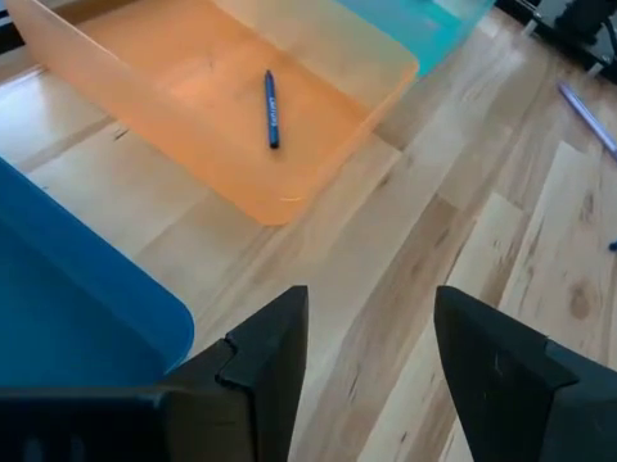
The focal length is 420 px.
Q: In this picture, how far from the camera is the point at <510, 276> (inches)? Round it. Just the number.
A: 13
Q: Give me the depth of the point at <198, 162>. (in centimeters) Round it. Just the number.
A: 30
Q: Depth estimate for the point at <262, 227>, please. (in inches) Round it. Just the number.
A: 12
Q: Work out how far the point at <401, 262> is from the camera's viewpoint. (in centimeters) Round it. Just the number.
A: 31
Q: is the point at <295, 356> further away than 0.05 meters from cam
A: Yep.
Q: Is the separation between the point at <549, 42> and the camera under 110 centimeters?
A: Yep.
